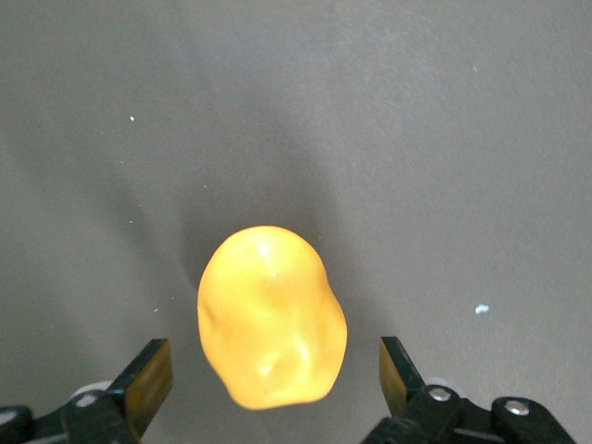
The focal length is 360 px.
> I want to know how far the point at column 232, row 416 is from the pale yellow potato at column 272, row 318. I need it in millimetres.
113
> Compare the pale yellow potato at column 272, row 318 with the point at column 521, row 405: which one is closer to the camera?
point at column 521, row 405
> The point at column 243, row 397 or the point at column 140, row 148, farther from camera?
point at column 140, row 148
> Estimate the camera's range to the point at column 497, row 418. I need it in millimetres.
95
